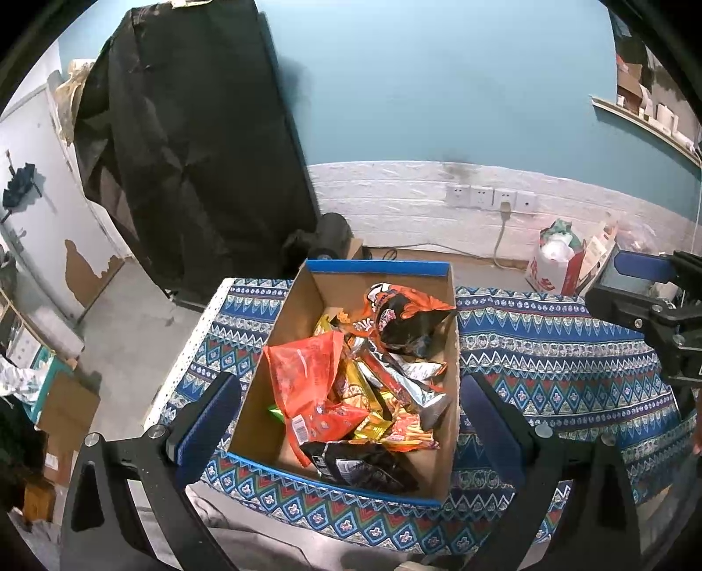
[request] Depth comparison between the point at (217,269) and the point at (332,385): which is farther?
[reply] The point at (217,269).
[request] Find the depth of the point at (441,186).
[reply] 0.830 meters.
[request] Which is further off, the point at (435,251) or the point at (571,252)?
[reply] The point at (435,251).
